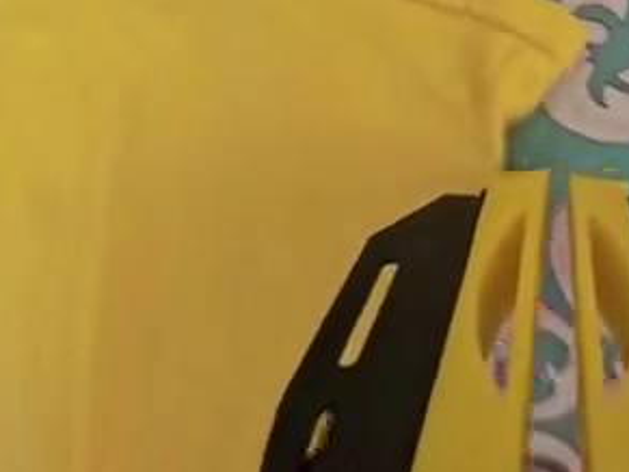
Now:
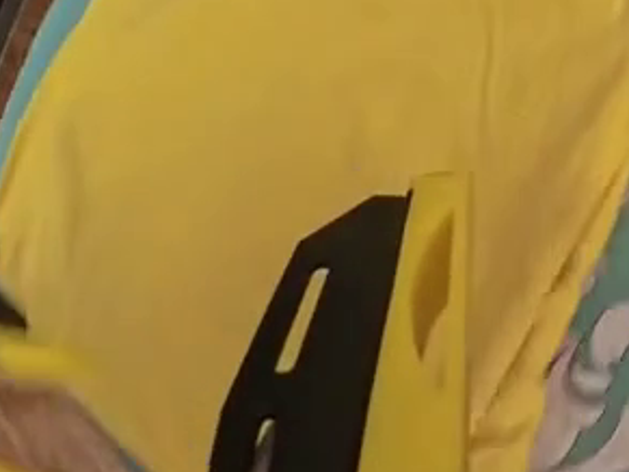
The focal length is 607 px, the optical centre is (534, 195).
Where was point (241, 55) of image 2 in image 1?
[28, 119]
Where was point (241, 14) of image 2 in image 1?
[34, 65]
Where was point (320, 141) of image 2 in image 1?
[83, 253]
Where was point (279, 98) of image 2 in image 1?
[54, 187]
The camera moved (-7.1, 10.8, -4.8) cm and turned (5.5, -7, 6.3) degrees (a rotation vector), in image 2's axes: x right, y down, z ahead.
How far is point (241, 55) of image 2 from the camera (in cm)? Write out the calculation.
Same point in image 1: (28, 119)
Lens distortion: too large to triangulate
Depth by eye ~ 37.2 cm
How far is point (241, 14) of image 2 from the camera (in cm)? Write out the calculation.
Same point in image 1: (34, 65)
Lens distortion: too large to triangulate
Depth by eye ~ 38.4 cm
